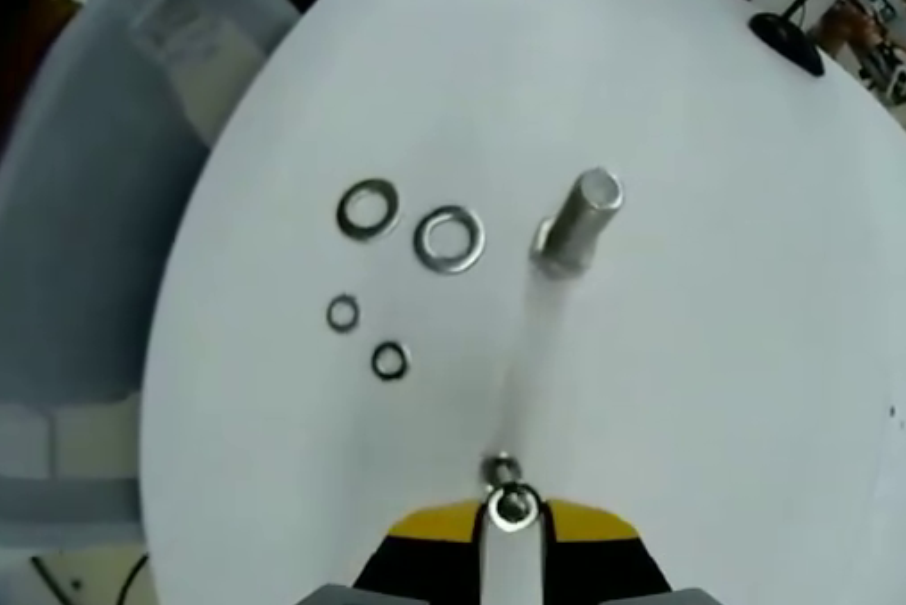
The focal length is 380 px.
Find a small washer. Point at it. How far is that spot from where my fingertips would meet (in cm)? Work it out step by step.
Where the fingertips would meet: pixel (513, 509), depth: about 12.5 cm
Small washer: pixel (462, 216), depth: about 18.4 cm
Forward = object depth - fingertip depth = 18.4 - 12.5 = 5.9 cm
Right of the fingertips: about -2.4 cm
Down from the fingertips: about -12.2 cm
Distance = sqrt(forward^2 + right^2 + down^2) = sqrt(5.9^2 + (-2.4)^2 + (-12.2)^2) = 13.8 cm
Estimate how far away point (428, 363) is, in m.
0.175
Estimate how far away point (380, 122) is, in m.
0.188
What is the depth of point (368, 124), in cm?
18.7
